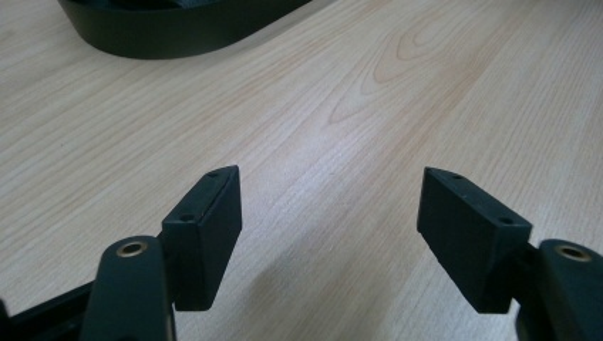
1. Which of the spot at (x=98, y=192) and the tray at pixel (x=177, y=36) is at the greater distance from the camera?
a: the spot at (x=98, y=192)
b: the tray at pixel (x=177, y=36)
b: the tray at pixel (x=177, y=36)
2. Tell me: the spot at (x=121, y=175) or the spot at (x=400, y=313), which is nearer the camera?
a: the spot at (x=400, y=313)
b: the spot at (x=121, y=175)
a: the spot at (x=400, y=313)
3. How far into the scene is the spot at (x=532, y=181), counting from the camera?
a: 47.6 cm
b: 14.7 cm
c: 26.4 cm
b: 14.7 cm
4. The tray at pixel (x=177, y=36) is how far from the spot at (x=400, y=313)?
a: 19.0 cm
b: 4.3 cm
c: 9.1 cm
a: 19.0 cm
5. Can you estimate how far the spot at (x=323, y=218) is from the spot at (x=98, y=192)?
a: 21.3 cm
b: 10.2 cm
b: 10.2 cm
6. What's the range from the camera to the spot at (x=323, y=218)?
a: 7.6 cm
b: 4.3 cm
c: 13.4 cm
c: 13.4 cm
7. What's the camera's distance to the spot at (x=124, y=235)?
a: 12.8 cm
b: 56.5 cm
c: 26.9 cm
a: 12.8 cm
